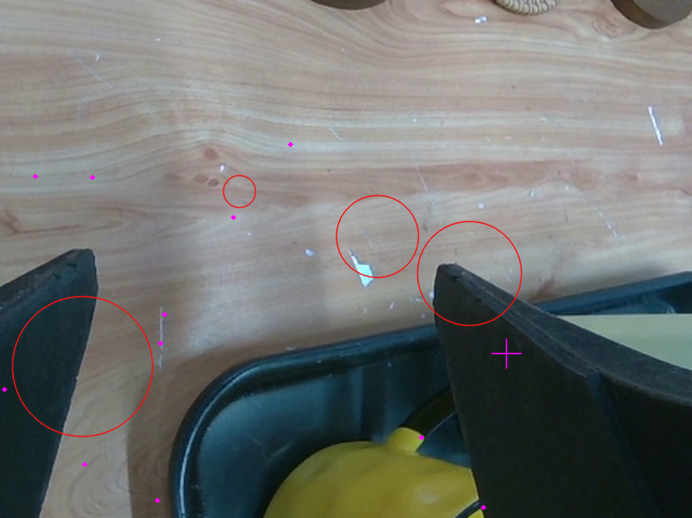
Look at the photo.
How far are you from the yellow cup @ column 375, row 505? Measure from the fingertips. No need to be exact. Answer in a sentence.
The gap from the gripper tips to the yellow cup @ column 375, row 505 is around 86 millimetres.
